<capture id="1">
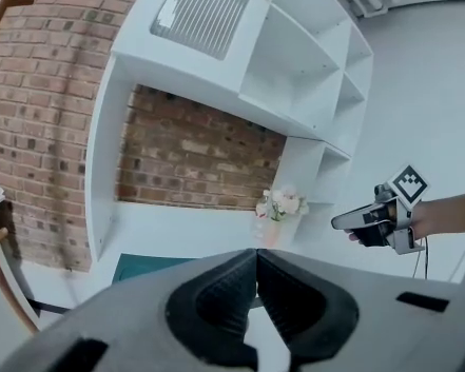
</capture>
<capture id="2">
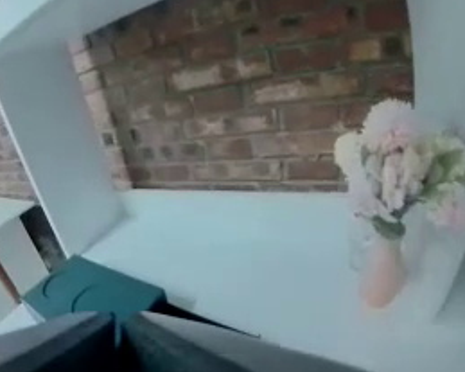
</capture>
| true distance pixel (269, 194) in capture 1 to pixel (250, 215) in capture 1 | 18.6 centimetres |
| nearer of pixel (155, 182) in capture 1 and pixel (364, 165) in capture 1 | Pixel (155, 182) in capture 1 |
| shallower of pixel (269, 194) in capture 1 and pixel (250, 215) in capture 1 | Pixel (269, 194) in capture 1 |
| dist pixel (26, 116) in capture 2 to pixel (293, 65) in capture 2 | 55.7 centimetres |
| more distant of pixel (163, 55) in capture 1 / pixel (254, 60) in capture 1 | Pixel (254, 60) in capture 1 |
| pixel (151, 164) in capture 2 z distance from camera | 74.2 centimetres |
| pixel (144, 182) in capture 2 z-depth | 78.4 centimetres |
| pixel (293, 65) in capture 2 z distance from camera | 53.9 centimetres |
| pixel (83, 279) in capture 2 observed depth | 42.7 centimetres |
